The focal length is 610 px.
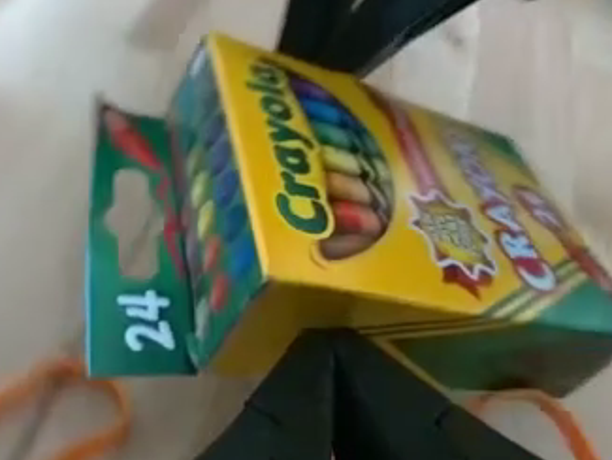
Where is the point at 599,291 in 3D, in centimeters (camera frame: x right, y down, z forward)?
(6.2, 1.3, 13.1)

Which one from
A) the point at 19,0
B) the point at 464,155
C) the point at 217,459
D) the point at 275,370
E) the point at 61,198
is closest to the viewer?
the point at 217,459

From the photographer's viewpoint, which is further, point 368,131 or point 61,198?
point 61,198

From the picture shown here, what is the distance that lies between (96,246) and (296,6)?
0.078 metres

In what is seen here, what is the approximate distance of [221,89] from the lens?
0.398 ft

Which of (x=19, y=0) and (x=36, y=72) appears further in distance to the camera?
(x=19, y=0)

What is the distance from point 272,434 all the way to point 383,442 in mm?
14

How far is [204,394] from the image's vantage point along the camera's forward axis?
149mm

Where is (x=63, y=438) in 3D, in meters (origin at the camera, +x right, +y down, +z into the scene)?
(-0.056, 0.047, 0.135)

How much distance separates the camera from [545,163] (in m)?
0.233

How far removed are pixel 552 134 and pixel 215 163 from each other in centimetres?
17.6

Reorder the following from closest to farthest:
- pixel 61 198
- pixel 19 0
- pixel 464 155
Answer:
pixel 464 155, pixel 61 198, pixel 19 0

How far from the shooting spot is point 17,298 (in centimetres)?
15.3

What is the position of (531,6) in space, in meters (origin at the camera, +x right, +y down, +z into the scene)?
(0.110, -0.109, 0.305)

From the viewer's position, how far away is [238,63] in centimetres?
12.9

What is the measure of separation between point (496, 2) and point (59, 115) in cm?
21.4

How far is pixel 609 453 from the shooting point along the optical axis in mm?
165

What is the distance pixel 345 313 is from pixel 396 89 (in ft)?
0.524

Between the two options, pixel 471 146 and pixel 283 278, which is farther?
pixel 471 146

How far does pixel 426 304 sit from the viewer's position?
0.103m

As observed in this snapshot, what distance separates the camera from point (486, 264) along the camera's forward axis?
118mm

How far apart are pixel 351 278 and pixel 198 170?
4.0cm

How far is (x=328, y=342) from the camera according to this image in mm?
99
